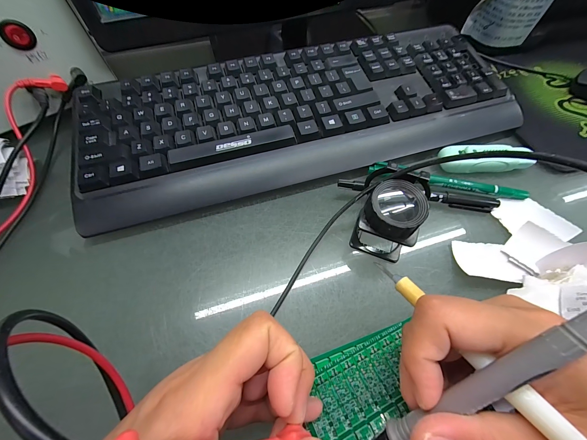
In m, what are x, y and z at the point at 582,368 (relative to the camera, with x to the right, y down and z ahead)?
(0.105, 0.054, 0.090)

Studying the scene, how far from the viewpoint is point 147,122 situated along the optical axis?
0.228 metres

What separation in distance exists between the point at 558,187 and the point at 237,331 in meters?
0.320

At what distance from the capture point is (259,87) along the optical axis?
249 mm

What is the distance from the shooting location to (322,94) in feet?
0.815

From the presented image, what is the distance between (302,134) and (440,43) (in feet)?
0.695

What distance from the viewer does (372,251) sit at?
203mm

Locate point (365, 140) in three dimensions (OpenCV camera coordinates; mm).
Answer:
(70, -77, 241)

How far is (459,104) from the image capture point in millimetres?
257

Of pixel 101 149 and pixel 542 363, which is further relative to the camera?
pixel 101 149

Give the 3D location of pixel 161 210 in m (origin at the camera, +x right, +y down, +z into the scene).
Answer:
(-0.113, -0.008, 0.212)

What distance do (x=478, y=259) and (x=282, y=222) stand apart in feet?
0.529

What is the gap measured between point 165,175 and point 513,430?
0.258m

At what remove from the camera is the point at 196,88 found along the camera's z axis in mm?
246

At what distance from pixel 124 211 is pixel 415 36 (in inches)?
14.60

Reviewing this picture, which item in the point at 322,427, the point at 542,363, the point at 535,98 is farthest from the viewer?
the point at 535,98

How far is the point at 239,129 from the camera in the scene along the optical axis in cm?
22.7

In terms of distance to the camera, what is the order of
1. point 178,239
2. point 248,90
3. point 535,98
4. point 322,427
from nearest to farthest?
1. point 322,427
2. point 178,239
3. point 248,90
4. point 535,98

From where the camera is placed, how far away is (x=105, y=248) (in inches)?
8.17

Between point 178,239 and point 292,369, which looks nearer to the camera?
point 292,369

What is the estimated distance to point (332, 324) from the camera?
17.8cm

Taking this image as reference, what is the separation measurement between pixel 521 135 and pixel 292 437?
0.349 meters

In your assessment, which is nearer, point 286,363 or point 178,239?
point 286,363
